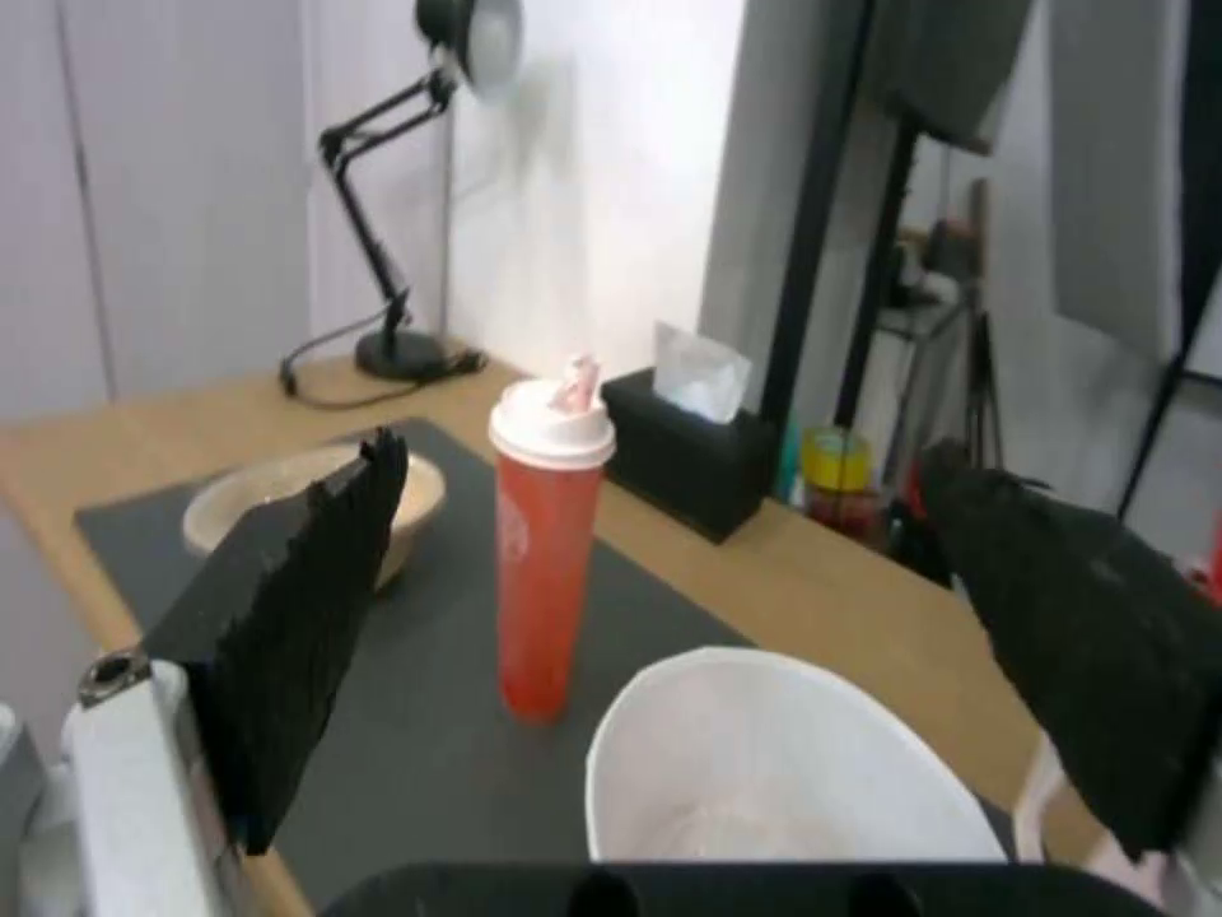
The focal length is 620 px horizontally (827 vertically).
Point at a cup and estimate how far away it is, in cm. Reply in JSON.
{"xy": [554, 450], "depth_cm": 41.6}
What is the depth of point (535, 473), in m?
0.419
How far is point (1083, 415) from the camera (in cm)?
235.4
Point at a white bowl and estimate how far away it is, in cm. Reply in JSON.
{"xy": [732, 753], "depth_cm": 43.8}
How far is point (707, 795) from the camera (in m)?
0.440
